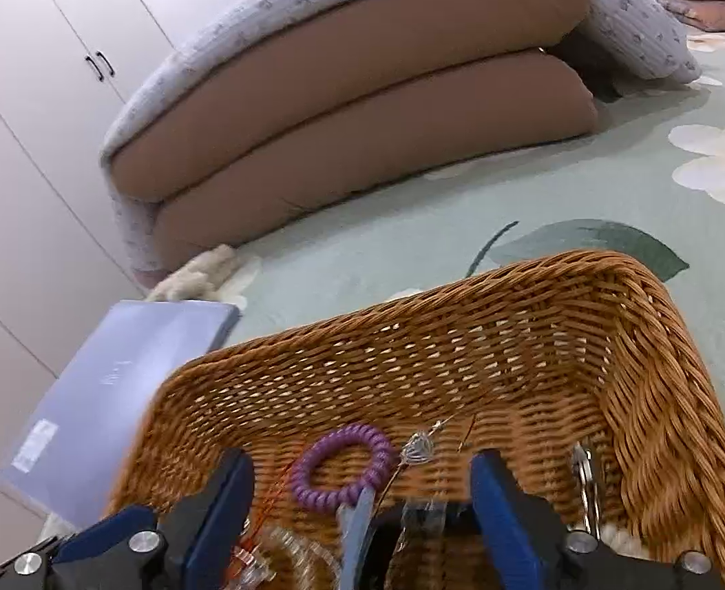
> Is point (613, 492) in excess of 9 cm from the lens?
yep
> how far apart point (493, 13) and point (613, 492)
roughly 43.5 cm
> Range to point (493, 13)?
roughly 35.7 cm
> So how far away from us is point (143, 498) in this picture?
roughly 20.5 cm
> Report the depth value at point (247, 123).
roughly 45.9 cm
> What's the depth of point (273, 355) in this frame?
roughly 23.1 cm
